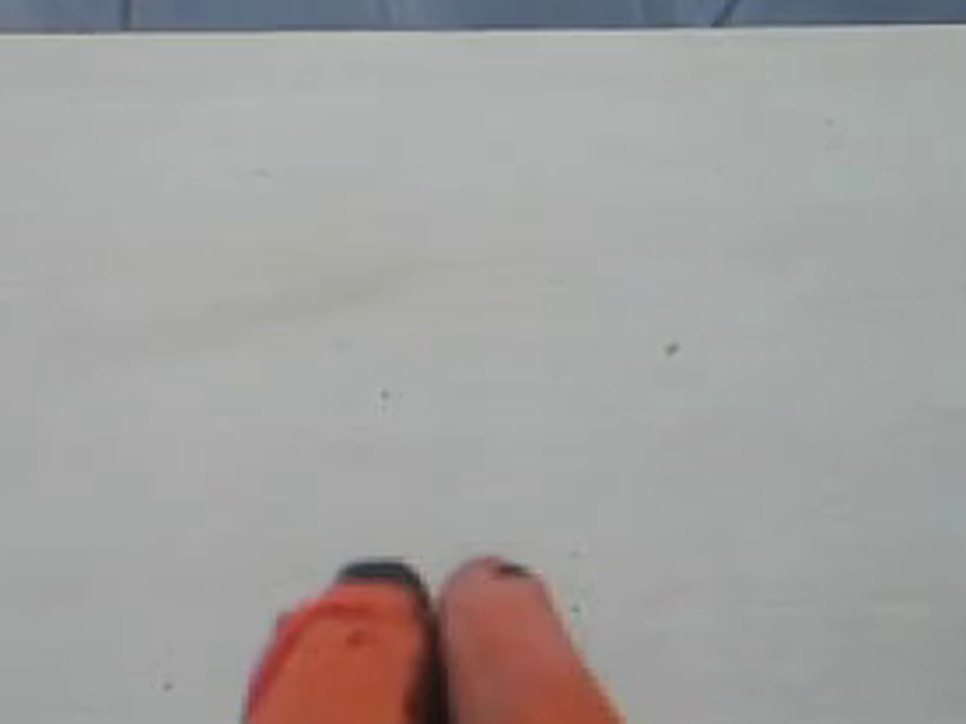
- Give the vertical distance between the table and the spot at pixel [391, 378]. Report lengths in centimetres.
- Its height is 0.0 centimetres.
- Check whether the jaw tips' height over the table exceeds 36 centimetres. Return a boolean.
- false
